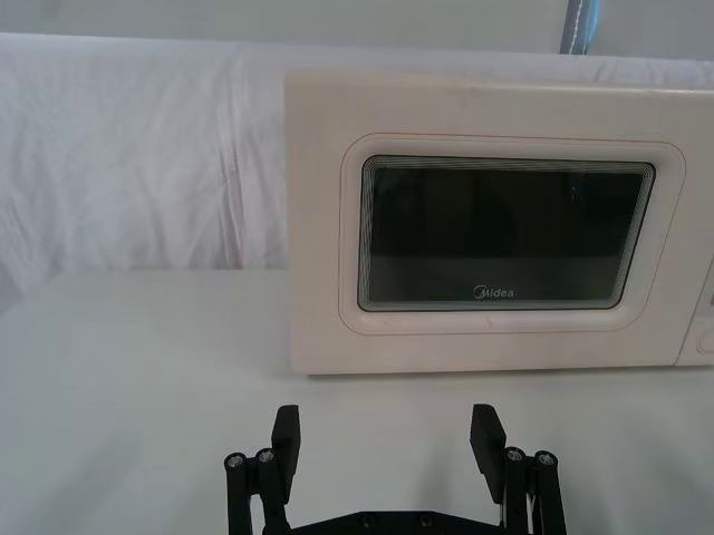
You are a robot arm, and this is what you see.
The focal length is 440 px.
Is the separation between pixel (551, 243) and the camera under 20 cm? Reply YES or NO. NO
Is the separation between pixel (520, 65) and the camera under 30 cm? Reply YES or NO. NO
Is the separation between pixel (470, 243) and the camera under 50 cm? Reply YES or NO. YES
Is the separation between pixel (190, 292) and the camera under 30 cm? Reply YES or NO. NO
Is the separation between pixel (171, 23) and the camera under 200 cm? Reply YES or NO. YES
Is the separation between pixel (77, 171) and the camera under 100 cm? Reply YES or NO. YES
